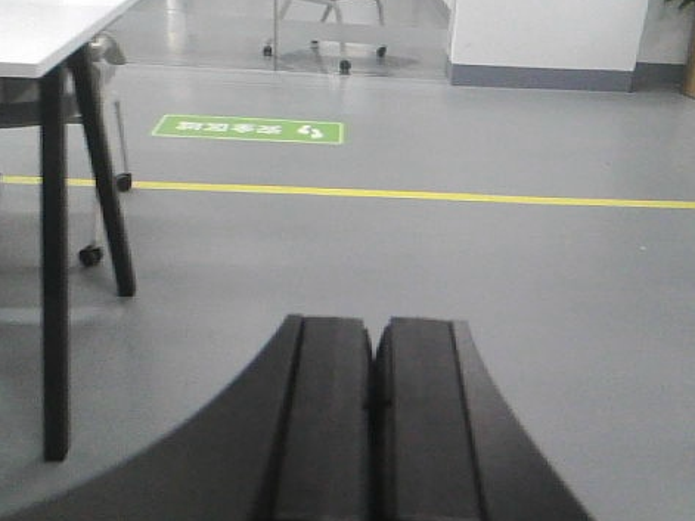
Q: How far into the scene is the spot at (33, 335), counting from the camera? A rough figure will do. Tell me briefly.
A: About 6 feet.
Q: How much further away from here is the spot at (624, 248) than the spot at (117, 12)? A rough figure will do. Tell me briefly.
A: Looks like 3 feet.
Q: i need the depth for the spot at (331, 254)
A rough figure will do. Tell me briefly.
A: 7 feet, roughly.
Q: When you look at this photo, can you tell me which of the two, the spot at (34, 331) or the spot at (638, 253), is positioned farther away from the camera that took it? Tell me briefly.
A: The spot at (638, 253), by depth.
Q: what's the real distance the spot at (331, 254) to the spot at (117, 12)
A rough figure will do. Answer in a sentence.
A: That's roughly 3 feet.
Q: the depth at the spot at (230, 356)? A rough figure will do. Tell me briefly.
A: About 5 feet from the camera.
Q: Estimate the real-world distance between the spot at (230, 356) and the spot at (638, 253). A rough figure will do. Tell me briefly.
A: Approximately 4 feet.
